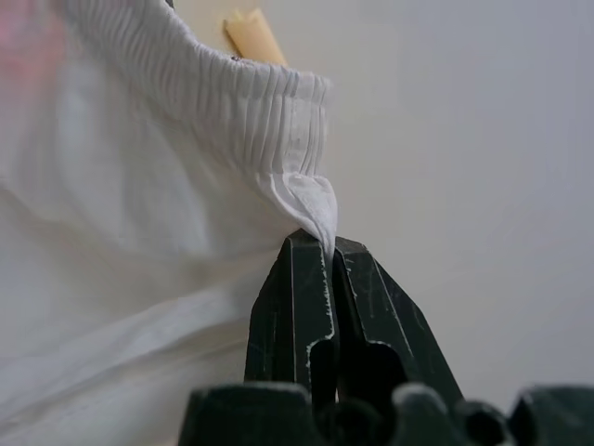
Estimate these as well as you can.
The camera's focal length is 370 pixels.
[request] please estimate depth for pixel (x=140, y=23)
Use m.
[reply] Close to 0.10 metres.
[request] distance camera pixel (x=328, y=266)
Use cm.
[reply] 8 centimetres or so.
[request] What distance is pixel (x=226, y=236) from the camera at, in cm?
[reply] 10 centimetres, roughly.
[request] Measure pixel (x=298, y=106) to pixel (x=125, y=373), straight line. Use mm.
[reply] It comes to 82 millimetres.
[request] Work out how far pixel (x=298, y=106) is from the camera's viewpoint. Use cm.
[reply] Depth: 9 centimetres.
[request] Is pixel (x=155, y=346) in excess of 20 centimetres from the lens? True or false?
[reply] False.
